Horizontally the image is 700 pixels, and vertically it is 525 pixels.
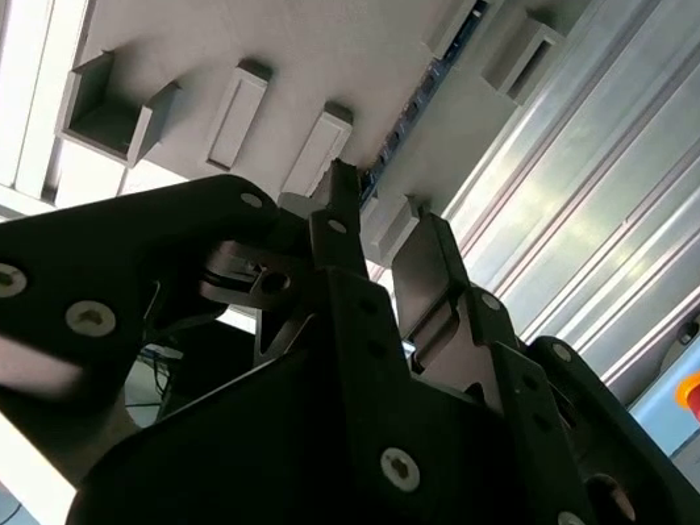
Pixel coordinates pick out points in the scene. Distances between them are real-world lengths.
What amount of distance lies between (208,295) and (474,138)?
0.690ft

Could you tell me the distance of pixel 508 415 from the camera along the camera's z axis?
88mm

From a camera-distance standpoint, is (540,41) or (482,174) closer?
(540,41)

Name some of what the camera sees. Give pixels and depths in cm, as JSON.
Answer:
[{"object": "tray", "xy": [320, 32], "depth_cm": 25.0}, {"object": "stick", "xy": [424, 92], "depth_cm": 25.6}]

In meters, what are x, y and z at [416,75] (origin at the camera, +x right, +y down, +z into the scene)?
(0.034, -0.095, 0.262)

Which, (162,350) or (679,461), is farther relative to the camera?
(162,350)

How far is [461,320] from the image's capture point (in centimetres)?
12.1

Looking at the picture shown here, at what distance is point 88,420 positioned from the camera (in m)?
0.070

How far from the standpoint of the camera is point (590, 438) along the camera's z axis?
0.109 meters

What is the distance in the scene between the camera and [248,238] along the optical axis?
11.0 cm

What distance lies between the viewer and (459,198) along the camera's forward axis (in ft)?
1.006

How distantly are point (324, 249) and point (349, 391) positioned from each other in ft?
0.140

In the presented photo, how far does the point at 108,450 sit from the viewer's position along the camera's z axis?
0.062 metres

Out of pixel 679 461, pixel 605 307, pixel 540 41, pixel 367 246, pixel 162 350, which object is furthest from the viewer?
pixel 162 350

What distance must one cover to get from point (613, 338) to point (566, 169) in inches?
5.58

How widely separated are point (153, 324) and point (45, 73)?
0.771 feet

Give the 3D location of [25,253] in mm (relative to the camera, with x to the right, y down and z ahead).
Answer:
(-47, -1, 74)

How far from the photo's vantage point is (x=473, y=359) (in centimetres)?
10.8
